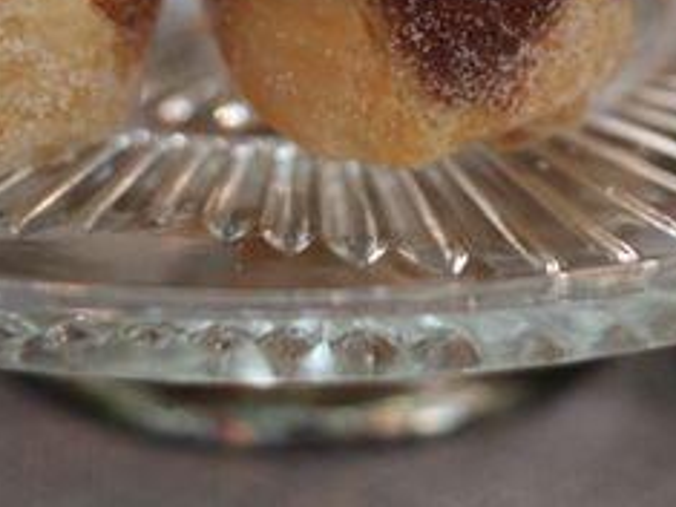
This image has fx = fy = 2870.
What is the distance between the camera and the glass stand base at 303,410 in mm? ~423 mm
